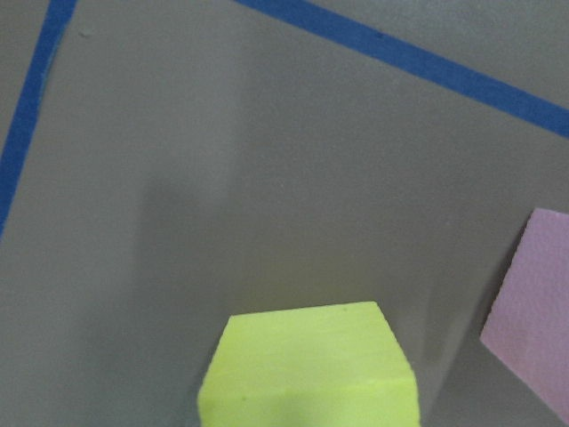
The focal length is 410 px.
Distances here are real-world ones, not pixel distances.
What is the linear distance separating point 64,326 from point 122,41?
122mm

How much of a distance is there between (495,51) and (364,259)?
9.6 cm

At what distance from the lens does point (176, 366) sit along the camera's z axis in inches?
7.05

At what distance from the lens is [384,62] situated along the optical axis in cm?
15.9

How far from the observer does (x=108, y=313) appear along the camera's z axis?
17.6cm

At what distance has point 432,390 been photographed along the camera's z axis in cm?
17.9

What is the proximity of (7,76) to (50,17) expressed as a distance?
2.9cm

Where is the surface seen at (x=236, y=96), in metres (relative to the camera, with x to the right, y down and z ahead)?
(-0.019, -0.046, 0.162)

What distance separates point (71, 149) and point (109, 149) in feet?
0.05

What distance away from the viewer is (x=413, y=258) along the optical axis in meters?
0.17

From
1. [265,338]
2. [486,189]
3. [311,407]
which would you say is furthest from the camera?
[486,189]

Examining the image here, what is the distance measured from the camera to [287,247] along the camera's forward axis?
0.560 feet

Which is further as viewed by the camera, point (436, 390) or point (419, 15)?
point (436, 390)

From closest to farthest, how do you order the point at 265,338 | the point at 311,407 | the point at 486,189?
1. the point at 311,407
2. the point at 265,338
3. the point at 486,189

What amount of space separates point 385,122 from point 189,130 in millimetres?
78

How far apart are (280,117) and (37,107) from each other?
9.7 centimetres

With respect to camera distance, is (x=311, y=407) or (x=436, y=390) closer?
(x=311, y=407)

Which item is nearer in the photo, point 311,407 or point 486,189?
point 311,407

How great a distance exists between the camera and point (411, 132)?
0.535 feet

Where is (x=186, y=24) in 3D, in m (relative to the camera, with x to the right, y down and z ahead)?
(-0.038, -0.073, 0.158)

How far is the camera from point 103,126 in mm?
164

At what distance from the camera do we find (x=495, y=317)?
0.17 meters

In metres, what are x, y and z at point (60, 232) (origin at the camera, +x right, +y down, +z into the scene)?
(-0.093, 0.009, 0.171)
